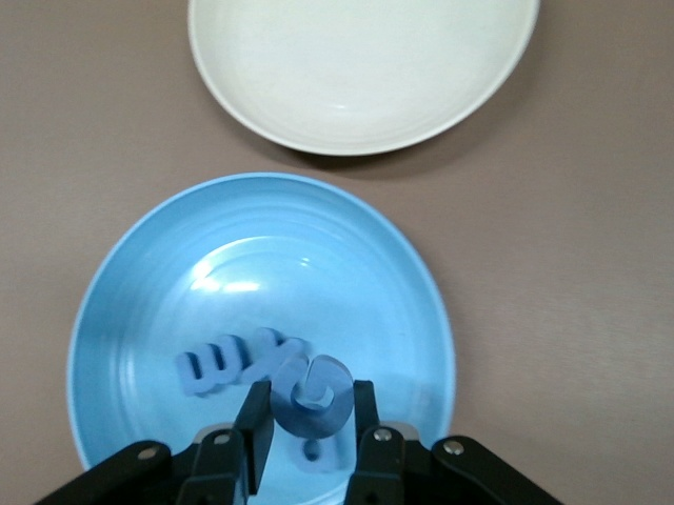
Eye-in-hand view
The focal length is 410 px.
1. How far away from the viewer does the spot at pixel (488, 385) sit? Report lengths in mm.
210mm.
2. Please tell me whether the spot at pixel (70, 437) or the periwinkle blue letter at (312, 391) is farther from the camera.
The spot at pixel (70, 437).
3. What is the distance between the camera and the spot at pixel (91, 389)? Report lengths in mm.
215mm.
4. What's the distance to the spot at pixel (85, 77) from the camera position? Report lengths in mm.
274mm.
